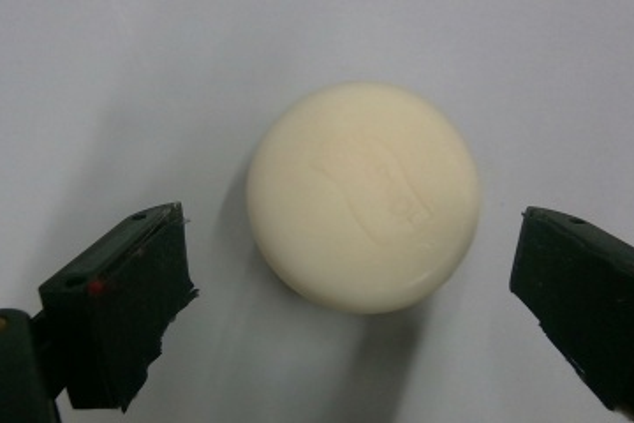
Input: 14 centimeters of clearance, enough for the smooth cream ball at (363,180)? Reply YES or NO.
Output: YES.
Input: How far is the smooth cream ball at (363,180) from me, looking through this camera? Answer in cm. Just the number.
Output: 9.9
